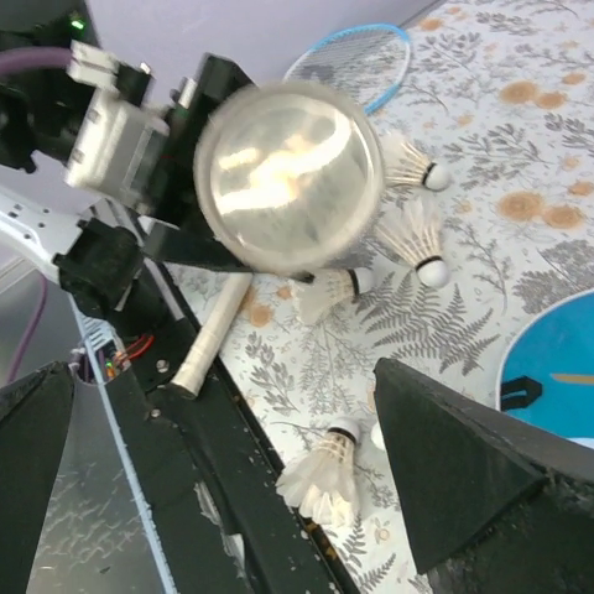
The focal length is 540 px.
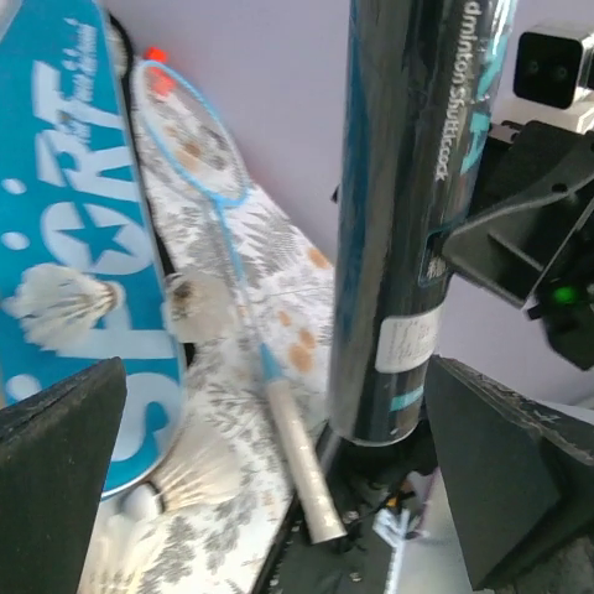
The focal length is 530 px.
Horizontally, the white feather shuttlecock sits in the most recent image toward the left.
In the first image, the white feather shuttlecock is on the right.
